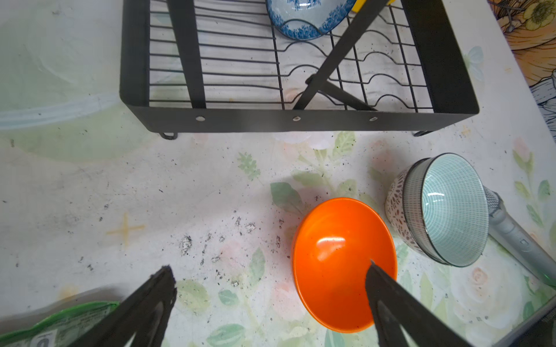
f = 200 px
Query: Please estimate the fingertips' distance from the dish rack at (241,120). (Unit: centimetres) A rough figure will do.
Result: 14 centimetres.
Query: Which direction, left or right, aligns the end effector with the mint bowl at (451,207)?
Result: Right.
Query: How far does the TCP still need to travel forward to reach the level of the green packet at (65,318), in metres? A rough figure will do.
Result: 0.04 metres.
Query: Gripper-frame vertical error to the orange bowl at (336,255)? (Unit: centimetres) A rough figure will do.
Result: 10 centimetres down.
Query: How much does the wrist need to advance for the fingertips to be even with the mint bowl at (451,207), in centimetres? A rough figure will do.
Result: 14 centimetres.
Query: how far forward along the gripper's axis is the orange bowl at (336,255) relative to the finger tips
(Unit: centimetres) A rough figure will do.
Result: 10 centimetres.
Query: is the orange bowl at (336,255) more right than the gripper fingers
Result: Yes.
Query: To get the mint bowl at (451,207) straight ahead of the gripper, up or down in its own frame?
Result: Down.
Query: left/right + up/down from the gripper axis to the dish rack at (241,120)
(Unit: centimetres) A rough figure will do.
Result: 3 centimetres left, then 4 centimetres up.
